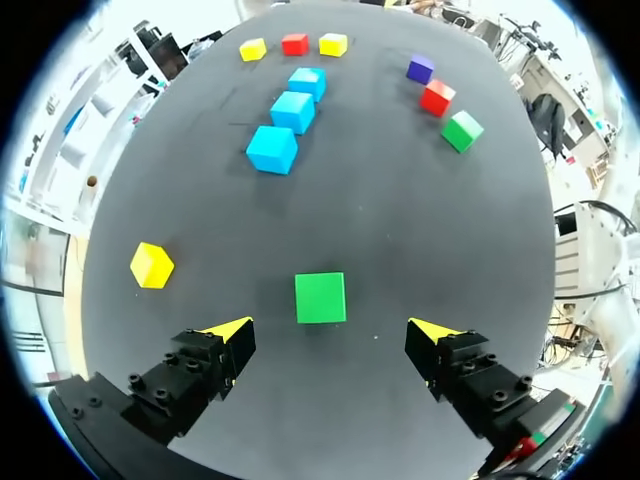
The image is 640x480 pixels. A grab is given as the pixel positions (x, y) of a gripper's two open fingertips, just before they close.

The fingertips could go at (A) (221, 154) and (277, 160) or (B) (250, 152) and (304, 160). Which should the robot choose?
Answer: B

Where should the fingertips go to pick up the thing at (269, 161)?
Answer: [[244, 149], [312, 164]]

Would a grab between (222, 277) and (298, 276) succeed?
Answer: No

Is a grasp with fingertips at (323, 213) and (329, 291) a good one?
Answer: No

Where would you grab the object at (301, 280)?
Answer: [[287, 296], [358, 295]]

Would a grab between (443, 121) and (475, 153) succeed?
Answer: Yes

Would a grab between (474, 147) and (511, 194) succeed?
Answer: No

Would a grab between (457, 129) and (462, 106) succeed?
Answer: No

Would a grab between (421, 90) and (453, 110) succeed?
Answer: Yes

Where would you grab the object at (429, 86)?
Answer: [[416, 91], [454, 114]]

